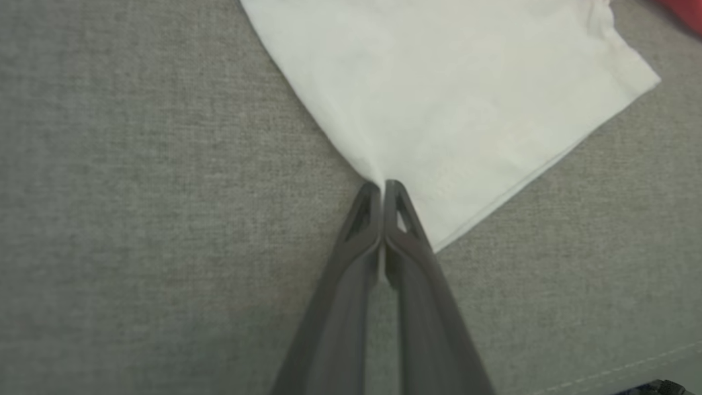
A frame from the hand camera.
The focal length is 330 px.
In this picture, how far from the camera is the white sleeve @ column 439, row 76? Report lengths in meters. Approx. 0.110 m
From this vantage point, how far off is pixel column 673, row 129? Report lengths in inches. Approx. 5.1 in
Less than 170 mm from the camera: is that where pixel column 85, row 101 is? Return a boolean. True
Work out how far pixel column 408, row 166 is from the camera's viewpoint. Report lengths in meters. Approx. 0.105 m
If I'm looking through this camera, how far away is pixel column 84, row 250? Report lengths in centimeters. Approx. 8.3 cm
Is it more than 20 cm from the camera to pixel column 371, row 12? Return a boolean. False
